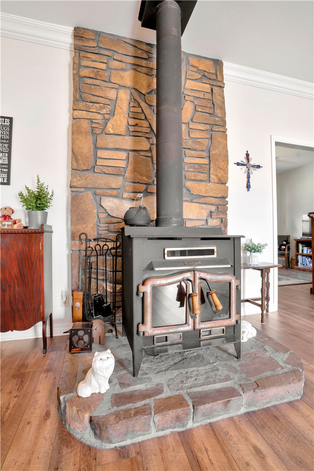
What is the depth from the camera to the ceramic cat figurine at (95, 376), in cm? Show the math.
Edges: (109, 349), (83, 397)
Physical size across the view: about 28.7 cm
Size in pixels = sqrt((109 - 83)^2 + (397 - 349)^2) = 55 px
Focal length: about 210 px
Depth = focal length * physical size / size in pixels = 210 * 28.7 / 55 = 109.6 cm
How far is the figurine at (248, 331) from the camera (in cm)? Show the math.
Edges: (244, 320), (244, 342)
Physical size across the view: about 17.8 cm
Size in pixels = 342 - 320 = 22 px
Depth = focal length * physical size / size in pixels = 210 * 17.8 / 22 = 169.9 cm
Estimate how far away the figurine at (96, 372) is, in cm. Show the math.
Edges: (109, 349), (83, 398)
Physical size across the view: about 28.7 cm
Size in pixels = sqrt((109 - 83)^2 + (398 - 349)^2) = 55 px
Depth = focal length * physical size / size in pixels = 210 * 28.7 / 55 = 109.6 cm
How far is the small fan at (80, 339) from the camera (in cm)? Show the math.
Edges: (80, 322), (80, 352)
Physical size across the view: about 21.5 cm
Size in pixels = 352 - 322 = 30 px
Depth = focal length * physical size / size in pixels = 210 * 21.5 / 30 = 150.5 cm
